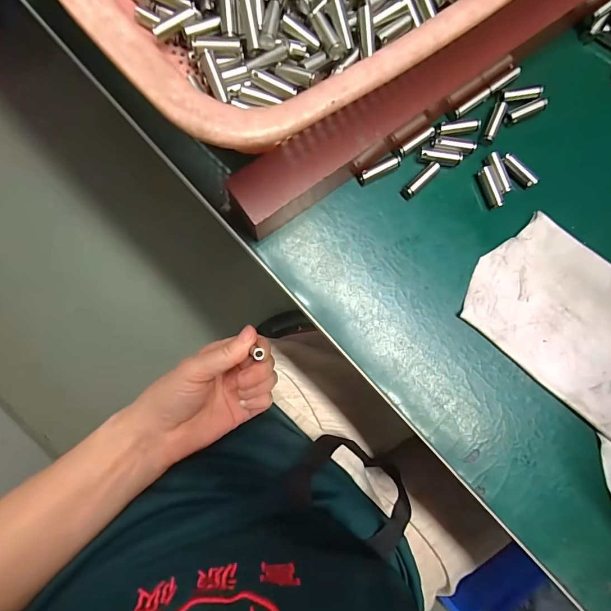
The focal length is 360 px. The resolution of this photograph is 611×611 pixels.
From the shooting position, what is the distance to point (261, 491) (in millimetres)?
273

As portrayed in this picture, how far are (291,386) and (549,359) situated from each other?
22.1cm

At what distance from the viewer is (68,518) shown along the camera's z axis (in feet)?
0.724

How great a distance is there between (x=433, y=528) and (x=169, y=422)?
314 mm

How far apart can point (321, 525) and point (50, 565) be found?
166 mm

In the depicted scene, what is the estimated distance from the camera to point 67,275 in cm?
92.1

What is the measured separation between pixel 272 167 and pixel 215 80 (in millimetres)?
60

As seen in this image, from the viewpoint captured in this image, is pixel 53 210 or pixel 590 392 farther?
pixel 53 210

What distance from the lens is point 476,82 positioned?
215mm

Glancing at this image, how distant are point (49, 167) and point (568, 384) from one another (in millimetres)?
1080

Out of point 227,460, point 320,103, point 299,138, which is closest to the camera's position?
point 320,103

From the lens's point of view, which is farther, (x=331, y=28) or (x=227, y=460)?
(x=227, y=460)

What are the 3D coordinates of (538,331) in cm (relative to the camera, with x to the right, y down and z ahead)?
(13.7, 1.5, 21.6)

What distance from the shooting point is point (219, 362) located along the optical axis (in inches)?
9.96

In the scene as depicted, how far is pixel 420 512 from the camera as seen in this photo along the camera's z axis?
39.7 cm

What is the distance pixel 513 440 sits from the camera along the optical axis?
0.707 feet

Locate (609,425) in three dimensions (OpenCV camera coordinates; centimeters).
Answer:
(17.8, 7.1, 21.5)

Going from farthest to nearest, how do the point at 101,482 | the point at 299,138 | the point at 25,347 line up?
the point at 25,347
the point at 101,482
the point at 299,138

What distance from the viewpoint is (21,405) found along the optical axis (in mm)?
871

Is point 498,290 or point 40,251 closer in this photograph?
point 498,290

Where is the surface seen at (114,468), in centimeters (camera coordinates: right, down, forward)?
(-12.6, 10.7, 23.7)

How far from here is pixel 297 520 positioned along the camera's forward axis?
0.785 ft

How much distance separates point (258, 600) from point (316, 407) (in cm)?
22.1
